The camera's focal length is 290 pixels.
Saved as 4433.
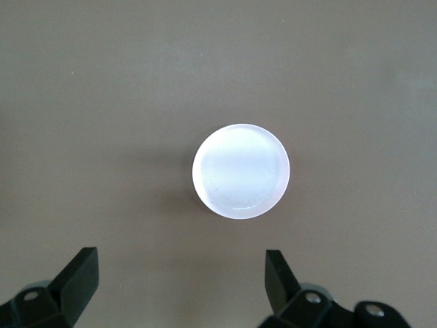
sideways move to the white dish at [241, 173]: 9 cm right
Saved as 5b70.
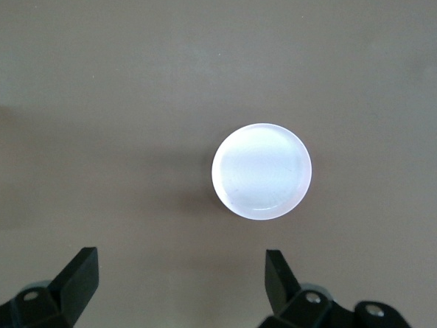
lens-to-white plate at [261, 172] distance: 55 cm
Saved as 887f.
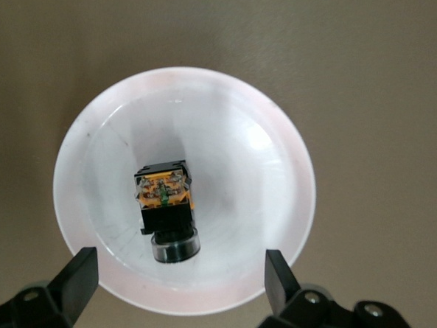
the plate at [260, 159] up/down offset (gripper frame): 5 cm up
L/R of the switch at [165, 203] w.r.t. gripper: Left
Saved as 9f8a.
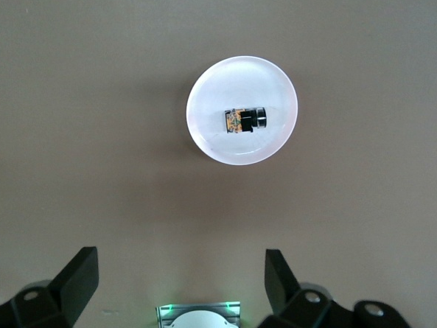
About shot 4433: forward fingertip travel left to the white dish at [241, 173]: 39 cm
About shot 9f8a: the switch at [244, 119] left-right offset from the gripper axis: 8 cm right
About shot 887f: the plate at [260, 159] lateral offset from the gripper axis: 5 cm right
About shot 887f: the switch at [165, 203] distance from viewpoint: 19 cm
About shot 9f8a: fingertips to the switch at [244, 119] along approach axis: 31 cm
